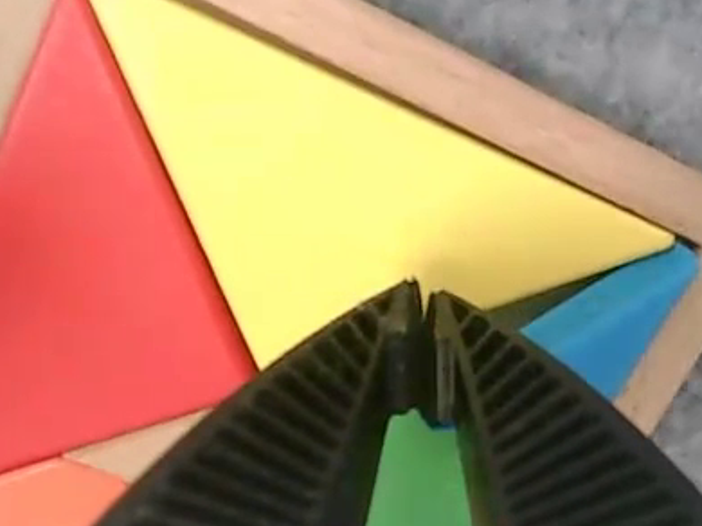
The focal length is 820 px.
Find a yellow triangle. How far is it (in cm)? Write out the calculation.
Pixel: (330, 182)
Opposite edges: (255, 362), (379, 96)
Size in the image = sqrt((379 - 255)**2 + (362 - 96)**2) = 293 px
Physical size ~ 4.8 cm
Distance from the camera = focal length * physical size / size in the image = 820 * 4.8 / 293 = 13.4 cm
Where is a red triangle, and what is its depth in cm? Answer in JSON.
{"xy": [60, 254], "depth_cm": 12.5}
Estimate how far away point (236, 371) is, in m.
0.131
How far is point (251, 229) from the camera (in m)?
0.127
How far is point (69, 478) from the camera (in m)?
0.136
